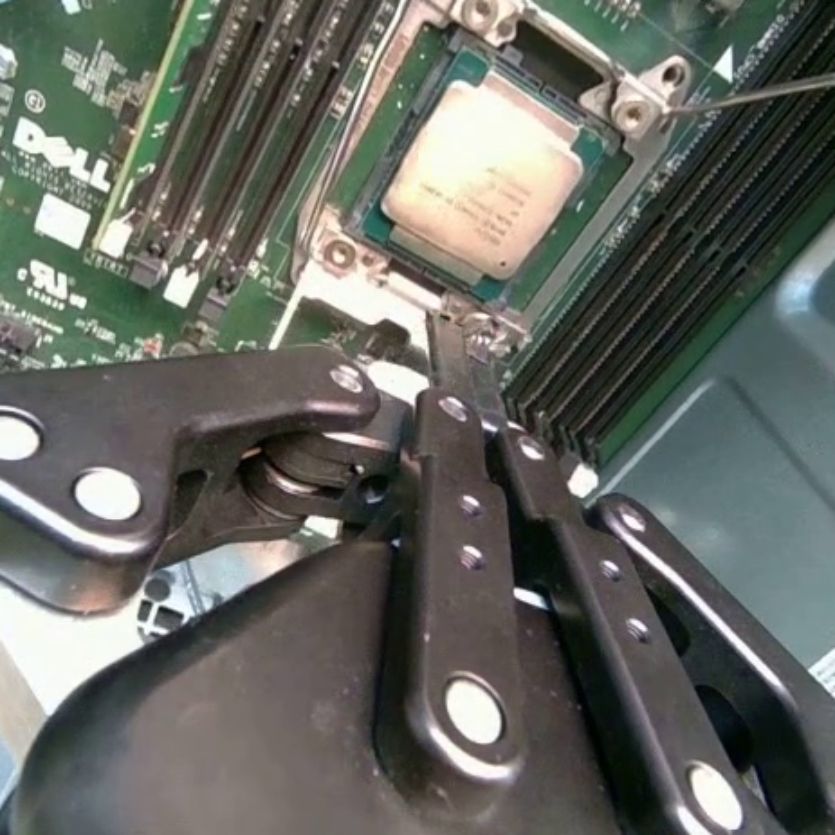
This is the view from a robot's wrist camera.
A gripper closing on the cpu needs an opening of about 4 centimetres.
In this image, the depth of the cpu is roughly 18 centimetres.
